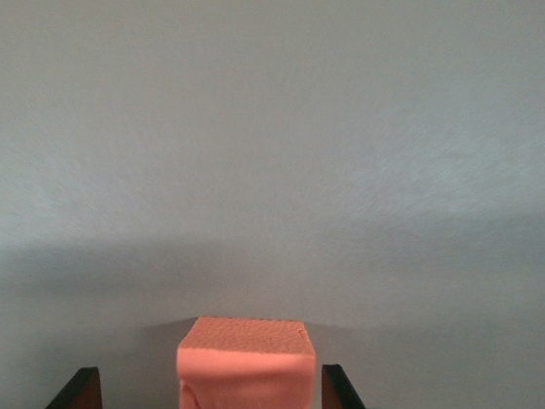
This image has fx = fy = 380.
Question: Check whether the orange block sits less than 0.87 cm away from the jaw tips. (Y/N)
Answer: N

